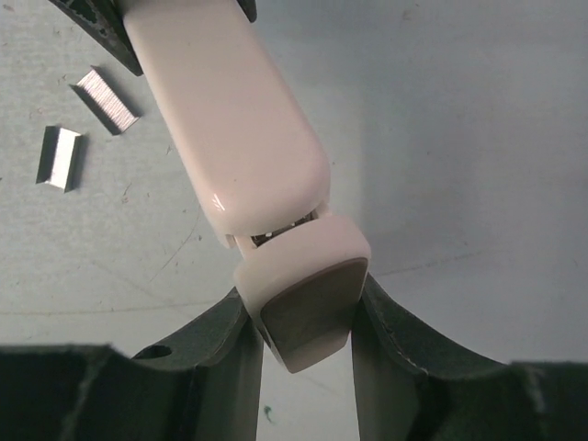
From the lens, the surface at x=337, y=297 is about 8.8 cm away.
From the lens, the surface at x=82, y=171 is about 18.0 cm away.
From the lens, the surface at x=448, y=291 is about 19.4 cm away.
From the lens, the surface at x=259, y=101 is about 8.0 cm away.
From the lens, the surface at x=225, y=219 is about 7.4 cm away.
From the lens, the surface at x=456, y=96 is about 16.9 cm away.
